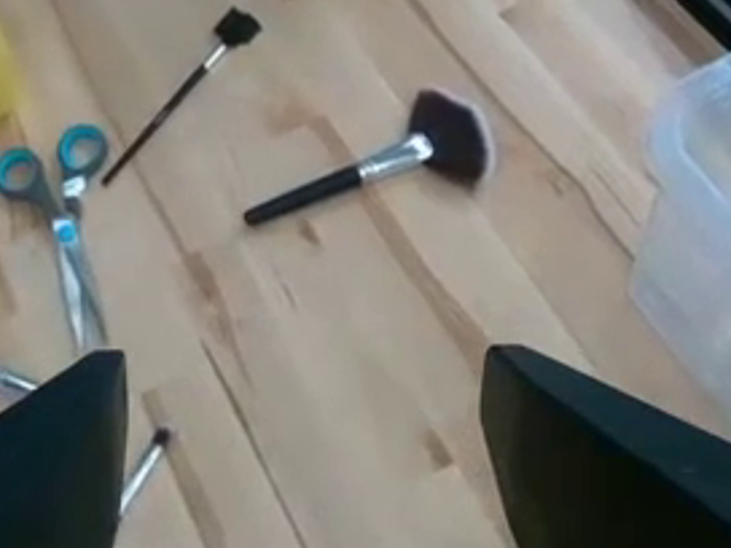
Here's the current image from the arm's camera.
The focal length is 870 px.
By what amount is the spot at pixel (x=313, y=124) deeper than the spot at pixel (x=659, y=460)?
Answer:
With the spot at pixel (x=659, y=460) set to zero depth, the spot at pixel (x=313, y=124) sits at 46.1 centimeters.
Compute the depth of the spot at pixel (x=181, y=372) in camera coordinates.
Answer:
The spot at pixel (x=181, y=372) has a depth from the camera of 47.6 centimeters.
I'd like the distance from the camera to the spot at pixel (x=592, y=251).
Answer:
The spot at pixel (x=592, y=251) has a depth from the camera of 50.2 centimeters.
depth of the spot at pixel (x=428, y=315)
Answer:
The spot at pixel (x=428, y=315) lies at roughly 48.7 centimeters from the camera.
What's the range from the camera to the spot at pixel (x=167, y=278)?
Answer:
As far as I can tell, the spot at pixel (x=167, y=278) is 50.0 centimeters from the camera.
